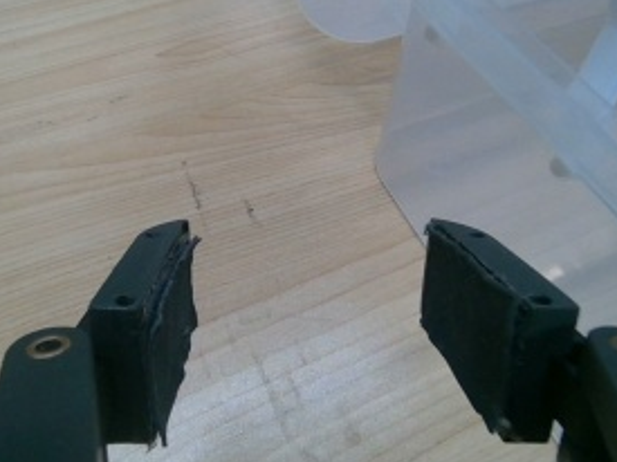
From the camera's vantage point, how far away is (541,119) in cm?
12.7

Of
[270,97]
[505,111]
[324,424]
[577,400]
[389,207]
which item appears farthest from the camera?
[270,97]

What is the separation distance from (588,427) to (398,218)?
0.155m

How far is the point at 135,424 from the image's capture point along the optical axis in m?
0.074

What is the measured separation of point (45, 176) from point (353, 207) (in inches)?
5.71

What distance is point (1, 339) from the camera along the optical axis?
17.8 centimetres

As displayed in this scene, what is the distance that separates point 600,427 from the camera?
0.064m

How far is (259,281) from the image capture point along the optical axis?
0.200 metres

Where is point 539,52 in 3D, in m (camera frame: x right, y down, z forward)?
(0.056, -0.044, 0.125)

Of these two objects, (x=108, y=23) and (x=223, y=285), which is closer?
(x=223, y=285)

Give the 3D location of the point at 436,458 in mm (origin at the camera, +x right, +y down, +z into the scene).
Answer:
(43, 78, 171)

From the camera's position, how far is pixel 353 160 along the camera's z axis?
23.7cm

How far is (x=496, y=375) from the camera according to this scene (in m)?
0.081

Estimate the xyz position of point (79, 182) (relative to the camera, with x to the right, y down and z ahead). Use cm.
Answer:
(-10.8, -2.3, 21.9)

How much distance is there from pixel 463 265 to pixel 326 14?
23.1 cm

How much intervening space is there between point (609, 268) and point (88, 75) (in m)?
0.252

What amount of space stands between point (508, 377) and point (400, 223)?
14.4 centimetres

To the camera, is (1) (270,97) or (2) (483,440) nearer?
(2) (483,440)

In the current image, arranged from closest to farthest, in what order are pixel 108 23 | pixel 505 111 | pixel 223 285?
pixel 505 111
pixel 223 285
pixel 108 23

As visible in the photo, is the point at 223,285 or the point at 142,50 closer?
the point at 223,285

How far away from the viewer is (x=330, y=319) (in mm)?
194

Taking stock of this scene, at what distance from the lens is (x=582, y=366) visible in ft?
0.238
